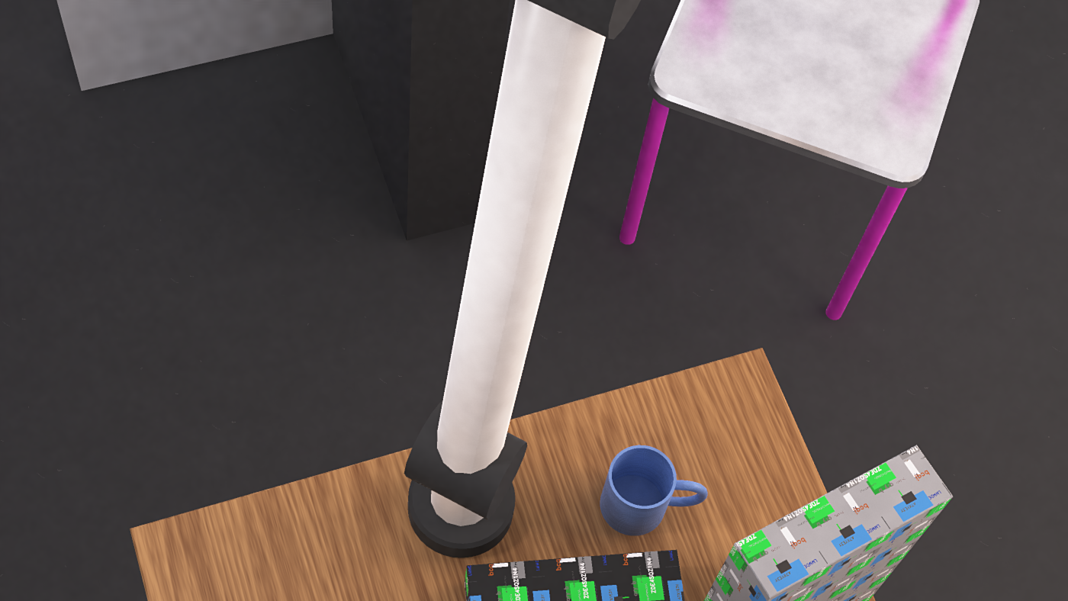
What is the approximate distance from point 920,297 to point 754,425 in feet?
4.08

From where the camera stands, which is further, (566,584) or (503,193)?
(566,584)

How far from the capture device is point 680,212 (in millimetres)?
3000

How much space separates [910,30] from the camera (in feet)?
8.69

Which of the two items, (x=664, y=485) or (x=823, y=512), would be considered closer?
(x=823, y=512)

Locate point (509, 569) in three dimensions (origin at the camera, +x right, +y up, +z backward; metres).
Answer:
(-0.024, -0.262, -1.651)

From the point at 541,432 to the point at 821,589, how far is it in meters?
0.39

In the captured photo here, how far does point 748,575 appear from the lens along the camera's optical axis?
4.688ft

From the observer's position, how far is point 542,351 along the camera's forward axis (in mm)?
2849

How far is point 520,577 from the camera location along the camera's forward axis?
5.408 feet

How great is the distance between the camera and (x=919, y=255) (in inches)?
117.97

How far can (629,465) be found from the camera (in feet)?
5.70

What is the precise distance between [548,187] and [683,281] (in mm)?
1725

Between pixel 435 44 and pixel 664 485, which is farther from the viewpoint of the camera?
pixel 435 44

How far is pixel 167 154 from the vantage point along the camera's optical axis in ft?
9.76

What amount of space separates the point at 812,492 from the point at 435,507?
15.72 inches

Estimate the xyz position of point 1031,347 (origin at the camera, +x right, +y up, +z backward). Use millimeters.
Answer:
(859, -81, -2927)
